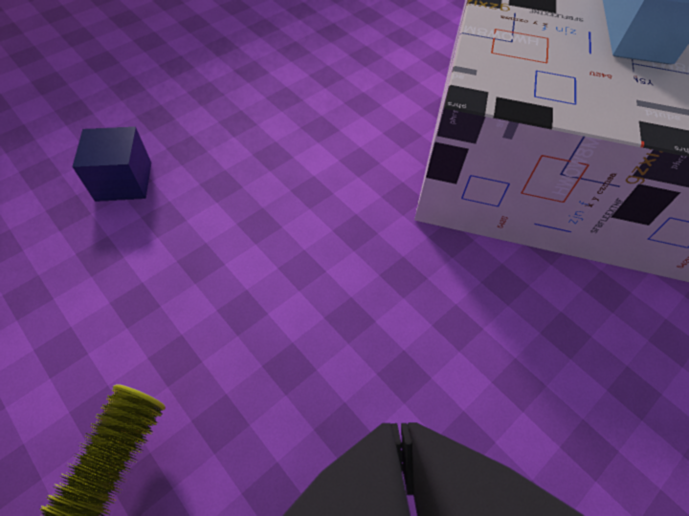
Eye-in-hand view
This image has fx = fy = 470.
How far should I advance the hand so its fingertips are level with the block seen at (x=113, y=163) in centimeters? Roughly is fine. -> 6 centimetres from the fingertips.
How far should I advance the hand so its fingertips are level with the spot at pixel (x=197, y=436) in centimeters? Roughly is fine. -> 2 centimetres from the fingertips.
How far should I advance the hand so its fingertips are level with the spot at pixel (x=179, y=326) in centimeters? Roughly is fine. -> 5 centimetres from the fingertips.
